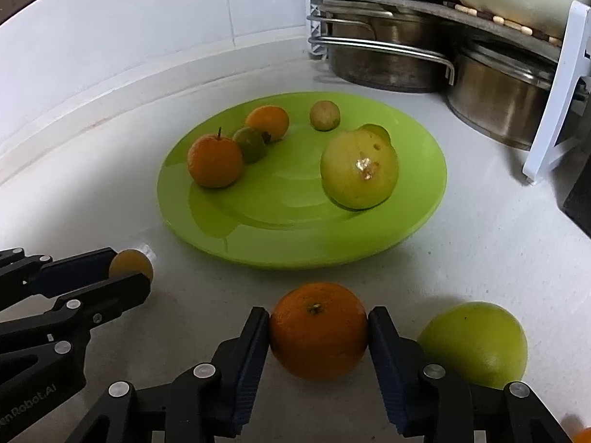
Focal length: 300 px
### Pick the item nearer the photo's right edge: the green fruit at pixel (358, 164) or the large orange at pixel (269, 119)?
the green fruit

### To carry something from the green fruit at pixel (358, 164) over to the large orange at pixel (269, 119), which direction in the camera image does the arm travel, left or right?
left

